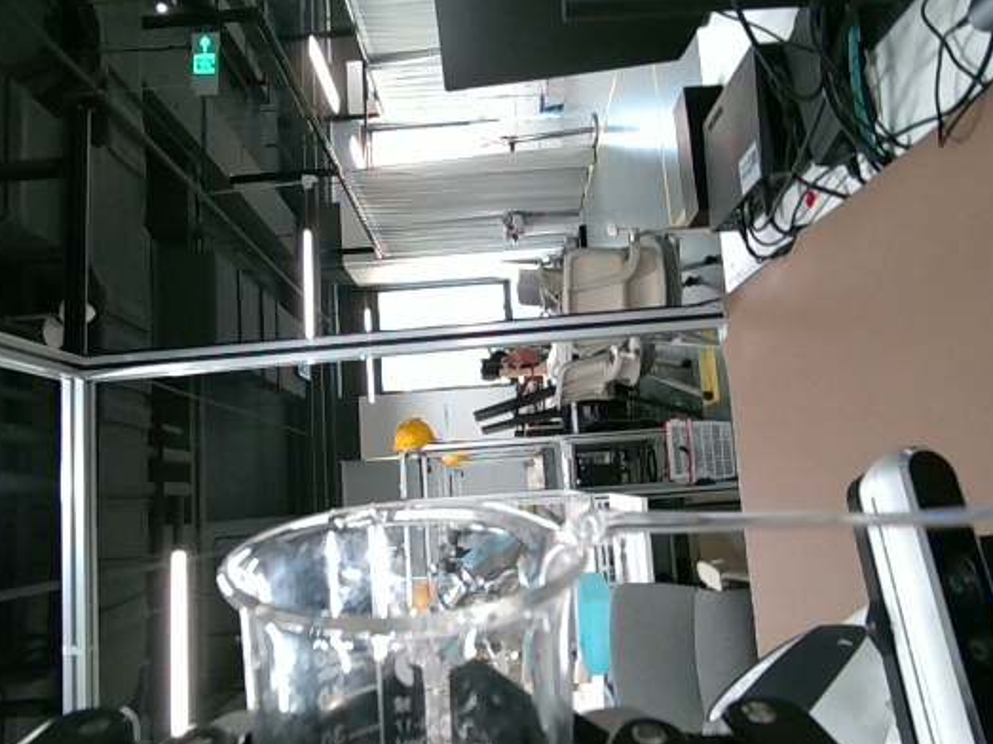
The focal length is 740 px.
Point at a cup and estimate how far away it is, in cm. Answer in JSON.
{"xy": [409, 642], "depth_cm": 9.5}
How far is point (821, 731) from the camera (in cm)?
9.9
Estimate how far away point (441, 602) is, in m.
0.139
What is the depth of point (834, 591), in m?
0.911
